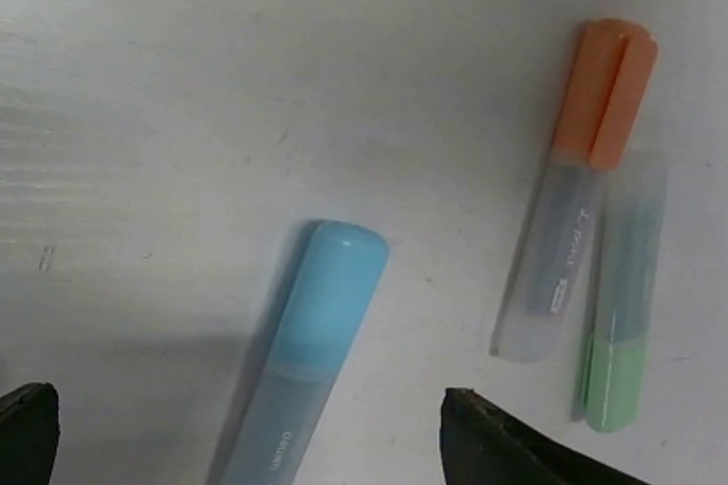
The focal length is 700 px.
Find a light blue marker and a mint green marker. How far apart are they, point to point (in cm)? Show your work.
Light blue marker: pixel (344, 259), depth ≈ 19.3 cm
Mint green marker: pixel (635, 184), depth ≈ 25.3 cm
Offset across the image ≈ 11.8 cm
Depth offset = 25.3 − 19.3 = 6.0 cm
Total distance = √(offset across the image² + depth offset²) = √(11.8² + 6.0²) = 13.2 cm
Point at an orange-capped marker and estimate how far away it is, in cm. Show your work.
Position in the image: (615, 59)
Edge pixels: (514, 360), (627, 21)
Apparent size = √((627 − 514)² + (360 − 21)²) = 357 px
Physical size ≈ 11.8 cm
Depth = focal length × physical size / apparent size = 700 × 11.8 / 357 = 23.1 cm
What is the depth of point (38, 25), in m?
0.146
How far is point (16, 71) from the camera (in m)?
0.148
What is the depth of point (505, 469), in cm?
10.7
